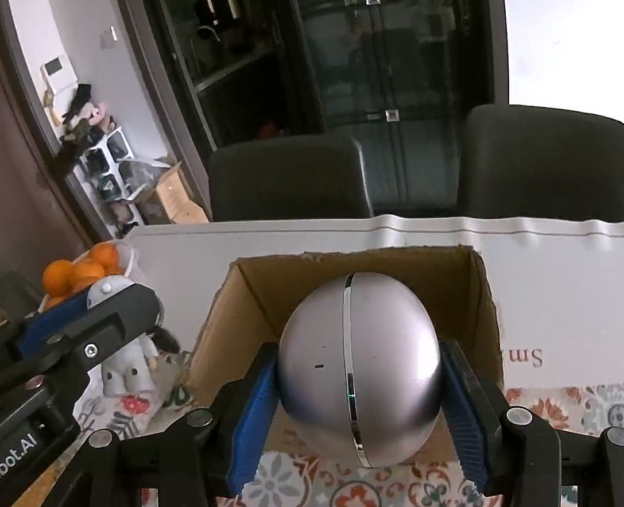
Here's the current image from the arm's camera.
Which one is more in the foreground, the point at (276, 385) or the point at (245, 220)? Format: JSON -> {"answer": "point at (276, 385)"}
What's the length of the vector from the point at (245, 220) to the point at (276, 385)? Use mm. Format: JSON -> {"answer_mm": 660}
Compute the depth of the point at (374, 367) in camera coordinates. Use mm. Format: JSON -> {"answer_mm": 93}
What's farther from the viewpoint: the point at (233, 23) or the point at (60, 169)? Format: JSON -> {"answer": "point at (233, 23)"}
